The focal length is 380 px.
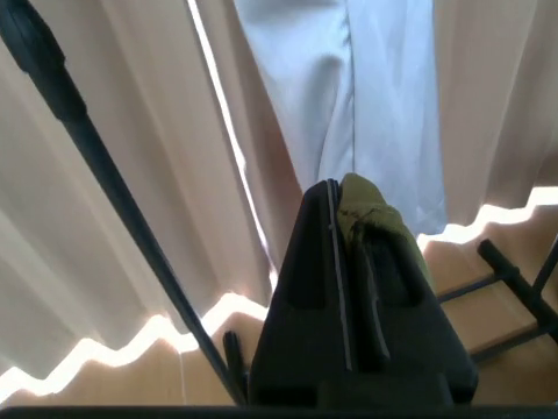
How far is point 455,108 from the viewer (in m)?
0.689

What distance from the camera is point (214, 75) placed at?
0.568 m

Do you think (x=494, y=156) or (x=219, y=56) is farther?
(x=494, y=156)

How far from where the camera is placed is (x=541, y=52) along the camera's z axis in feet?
2.117

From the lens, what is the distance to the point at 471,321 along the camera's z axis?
85.8 centimetres

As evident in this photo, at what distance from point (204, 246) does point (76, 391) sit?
476mm

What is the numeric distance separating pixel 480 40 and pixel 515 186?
42.0 centimetres

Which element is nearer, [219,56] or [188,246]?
[219,56]

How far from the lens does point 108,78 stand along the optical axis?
1.755 feet

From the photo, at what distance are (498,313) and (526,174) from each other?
341 mm

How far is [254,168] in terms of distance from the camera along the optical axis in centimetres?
68.8

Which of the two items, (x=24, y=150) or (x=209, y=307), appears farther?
(x=209, y=307)

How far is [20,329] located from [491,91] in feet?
3.383

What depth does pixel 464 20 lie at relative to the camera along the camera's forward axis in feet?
1.901

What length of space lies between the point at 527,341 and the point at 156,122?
0.886 m

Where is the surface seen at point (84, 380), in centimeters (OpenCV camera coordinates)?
(-46.1, 40.6, 92.9)

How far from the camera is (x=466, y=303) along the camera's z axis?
35.08 inches

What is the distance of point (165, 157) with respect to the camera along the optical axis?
0.656m

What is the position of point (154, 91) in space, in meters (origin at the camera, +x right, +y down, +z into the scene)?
(-0.183, -0.174, 0.571)

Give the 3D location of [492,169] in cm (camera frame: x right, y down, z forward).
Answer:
(48.3, -9.1, 81.4)

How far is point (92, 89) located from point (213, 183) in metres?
0.245
